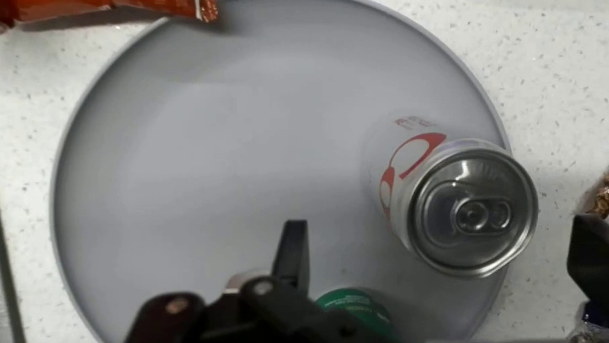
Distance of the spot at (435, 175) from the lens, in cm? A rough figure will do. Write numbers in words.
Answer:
Nineteen centimetres
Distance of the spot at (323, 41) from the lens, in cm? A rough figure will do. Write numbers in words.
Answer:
Twenty-seven centimetres
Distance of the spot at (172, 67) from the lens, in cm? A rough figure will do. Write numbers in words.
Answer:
Twenty-seven centimetres
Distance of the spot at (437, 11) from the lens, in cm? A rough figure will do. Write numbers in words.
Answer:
Twenty-seven centimetres
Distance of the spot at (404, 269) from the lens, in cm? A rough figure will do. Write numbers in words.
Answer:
Thirty centimetres
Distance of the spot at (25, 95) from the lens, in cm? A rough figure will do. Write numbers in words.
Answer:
Twenty-eight centimetres
